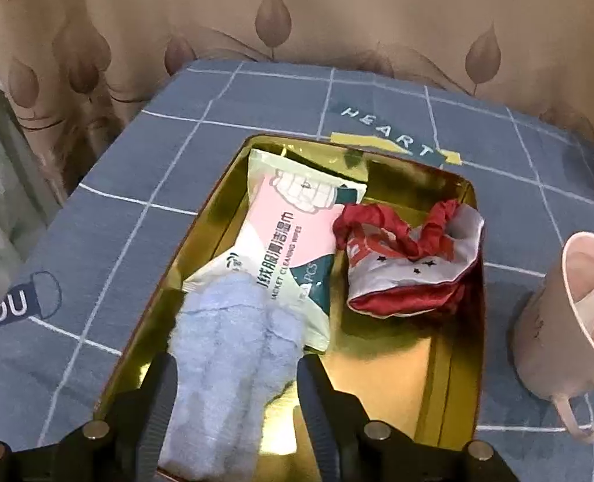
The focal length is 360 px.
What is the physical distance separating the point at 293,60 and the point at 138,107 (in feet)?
0.80

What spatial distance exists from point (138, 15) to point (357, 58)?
0.990 feet

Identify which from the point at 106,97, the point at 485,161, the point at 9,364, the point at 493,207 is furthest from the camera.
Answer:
the point at 106,97

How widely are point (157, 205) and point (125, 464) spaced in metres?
0.25

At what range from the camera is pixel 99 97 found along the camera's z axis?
54.2 centimetres

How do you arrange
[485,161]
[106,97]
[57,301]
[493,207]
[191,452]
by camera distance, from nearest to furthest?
[191,452]
[57,301]
[493,207]
[485,161]
[106,97]

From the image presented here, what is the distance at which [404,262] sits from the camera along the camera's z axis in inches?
7.73

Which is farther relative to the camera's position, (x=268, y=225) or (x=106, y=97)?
(x=106, y=97)

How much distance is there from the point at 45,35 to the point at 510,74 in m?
0.67

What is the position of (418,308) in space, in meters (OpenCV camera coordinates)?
(0.070, 0.036, 0.191)

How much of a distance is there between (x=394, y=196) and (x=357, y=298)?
0.392 ft

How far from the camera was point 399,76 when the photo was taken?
438 mm

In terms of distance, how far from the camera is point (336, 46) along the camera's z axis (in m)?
0.42

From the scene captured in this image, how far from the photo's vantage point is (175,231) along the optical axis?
0.868 feet

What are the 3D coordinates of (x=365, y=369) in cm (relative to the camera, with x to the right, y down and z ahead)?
(4.3, 7.6, 20.1)

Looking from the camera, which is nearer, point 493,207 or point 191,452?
point 191,452

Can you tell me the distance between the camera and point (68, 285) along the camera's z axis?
0.22 metres

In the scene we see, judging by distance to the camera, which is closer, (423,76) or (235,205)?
(235,205)

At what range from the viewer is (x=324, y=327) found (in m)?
0.20

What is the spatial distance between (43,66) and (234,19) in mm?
300

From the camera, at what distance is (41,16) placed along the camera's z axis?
1.143ft

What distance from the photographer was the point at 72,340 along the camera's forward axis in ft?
0.66

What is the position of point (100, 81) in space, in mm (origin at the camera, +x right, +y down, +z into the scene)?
(-335, -295, 521)
